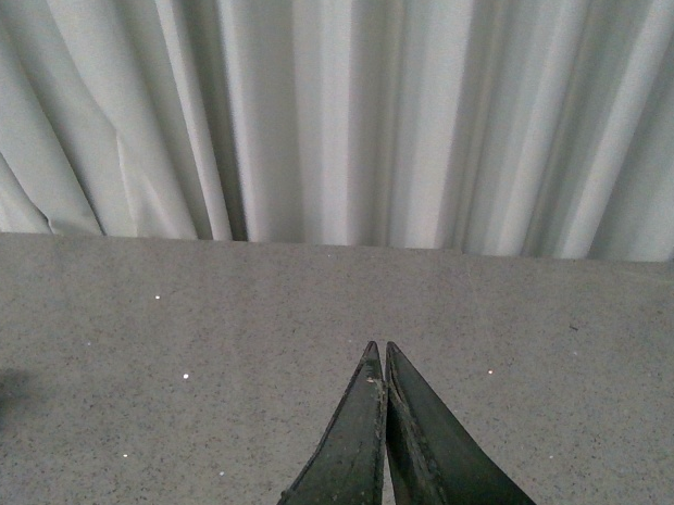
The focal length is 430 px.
> Please compute the straight-line distance between pixel column 577, row 215 and pixel column 640, row 268.
(a) 25.4 cm (b) 11.9 cm
b
> how far away is pixel column 353, row 230 from the camera in this shot
(a) 23.9 cm (b) 39.7 cm (c) 65.9 cm
c
> Say the depth of pixel column 102, row 447.
(a) 37.2 cm (b) 21.3 cm (c) 64.8 cm (d) 113.1 cm
a
> Identify the one closer to the camera: pixel column 176, row 33 or pixel column 577, row 215.
(a) pixel column 577, row 215 (b) pixel column 176, row 33
b
> What's the range from the camera to pixel column 436, row 139?
(a) 38.7 cm (b) 57.7 cm (c) 26.0 cm
b
> Depth of pixel column 315, row 303 from the viewer?
(a) 34.1 cm (b) 54.0 cm
b
> How far away from the viewer does pixel column 640, row 268 sit?
(a) 61.0 cm (b) 36.1 cm
a
> Estimate how far pixel column 102, row 447 lies from pixel column 436, row 139 in the physical scene.
(a) 50.9 cm (b) 79.9 cm
a
